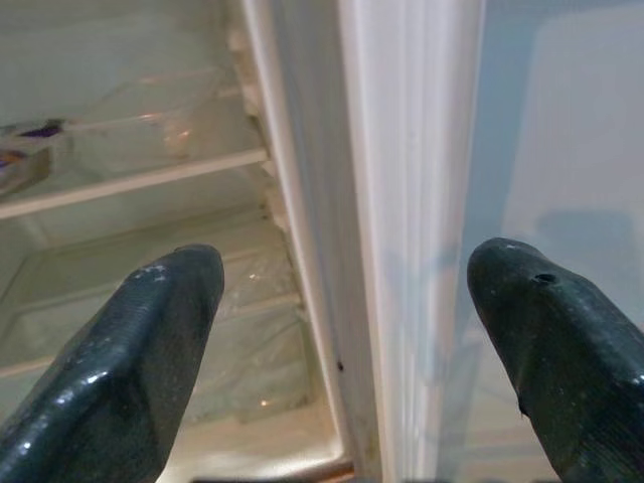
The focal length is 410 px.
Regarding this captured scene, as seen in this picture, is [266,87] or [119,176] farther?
[119,176]

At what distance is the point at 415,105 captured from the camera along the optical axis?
0.140 meters

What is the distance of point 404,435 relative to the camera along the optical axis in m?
0.290

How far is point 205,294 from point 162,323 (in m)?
0.022

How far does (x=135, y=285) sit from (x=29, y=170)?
374 millimetres

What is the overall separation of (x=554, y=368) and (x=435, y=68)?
0.321 feet

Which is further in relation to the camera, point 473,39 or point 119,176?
point 119,176

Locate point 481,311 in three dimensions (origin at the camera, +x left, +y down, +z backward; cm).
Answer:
(-3.7, 1.7, -9.7)

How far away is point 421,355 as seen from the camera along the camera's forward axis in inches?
8.77

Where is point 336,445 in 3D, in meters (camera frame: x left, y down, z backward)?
(-0.014, 0.269, -0.537)

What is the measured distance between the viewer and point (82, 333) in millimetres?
62

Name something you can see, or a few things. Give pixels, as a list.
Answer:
- glass shelves (122, 181)

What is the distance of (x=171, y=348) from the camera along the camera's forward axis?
7.0 centimetres

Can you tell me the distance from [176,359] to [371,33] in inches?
4.47

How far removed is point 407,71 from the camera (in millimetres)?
134

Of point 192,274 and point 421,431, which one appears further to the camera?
point 421,431

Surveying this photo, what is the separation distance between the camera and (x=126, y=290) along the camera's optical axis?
0.070 meters

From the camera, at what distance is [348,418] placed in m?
0.424
